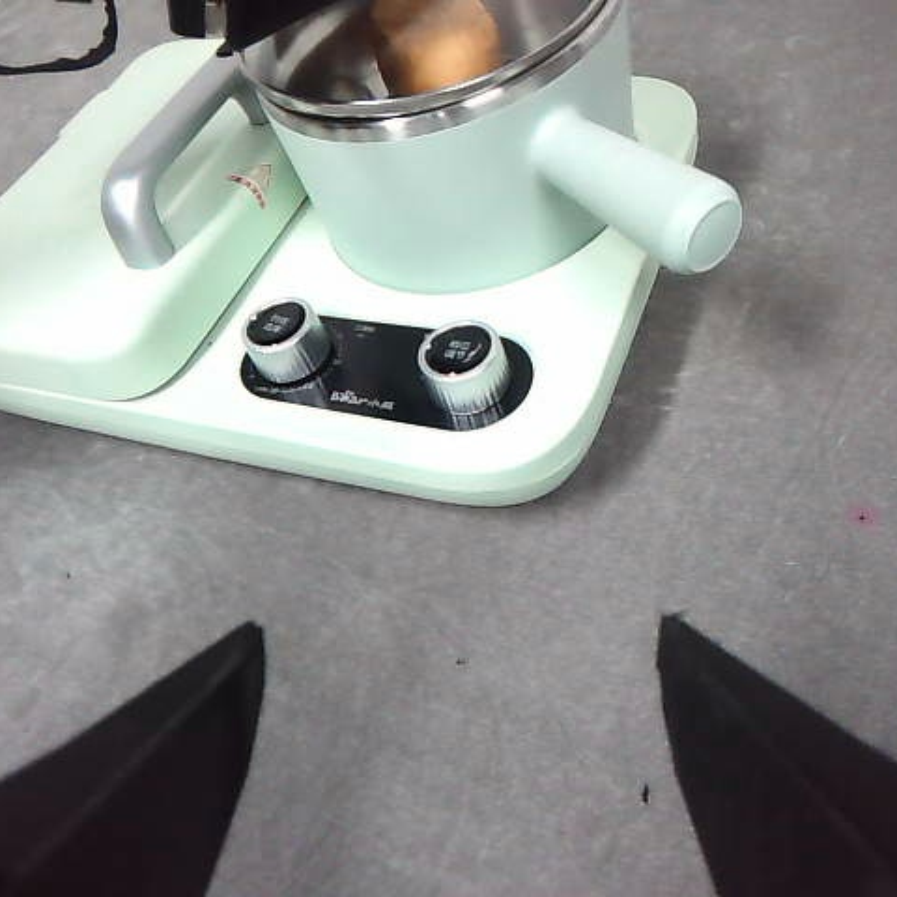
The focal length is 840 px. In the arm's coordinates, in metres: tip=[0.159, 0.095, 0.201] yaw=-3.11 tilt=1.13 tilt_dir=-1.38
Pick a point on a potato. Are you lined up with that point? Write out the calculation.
Potato: pixel (432, 38)
Spot straight below the gripper: below the picture
Offset right in the picture ~ -0.023 m
Offset up in the picture ~ 0.294 m
Picture right, in the arm's axes = (cos(yaw), sin(yaw)) = (cos(-3.11), sin(-3.11)) = (-1.000, -0.032)
Picture up, in the arm's axes = (-sin(yaw), cos(yaw)) = (0.032, -1.000)
Move = offset right * picture right + offset up * picture up = -0.023 * (-1.000, -0.032) + 0.294 * (0.032, -1.000) = (0.032, -0.293) m
New position = tip + move = (0.159, 0.095) + (0.032, -0.293) = (0.191, -0.198) m
Distance to move = sqrt(0.032**2 + (-0.293)**2) = 0.295 m
Lined up (within 0.02 m)? 0.295 >= 0.02, so no
